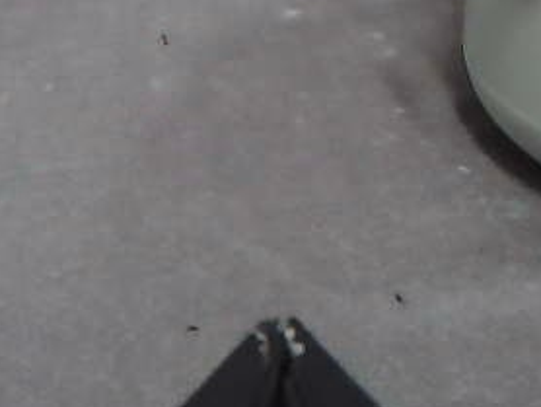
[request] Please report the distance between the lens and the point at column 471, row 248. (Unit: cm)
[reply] About 33.6 centimetres.
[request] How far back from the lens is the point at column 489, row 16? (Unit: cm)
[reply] About 33.9 centimetres.
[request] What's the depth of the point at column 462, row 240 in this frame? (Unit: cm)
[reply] About 34.1 centimetres.
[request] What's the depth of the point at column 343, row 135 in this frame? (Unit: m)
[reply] About 0.411 metres.
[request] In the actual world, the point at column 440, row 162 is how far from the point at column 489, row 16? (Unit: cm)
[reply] About 7.2 centimetres.
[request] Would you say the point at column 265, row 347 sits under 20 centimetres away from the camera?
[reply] Yes.
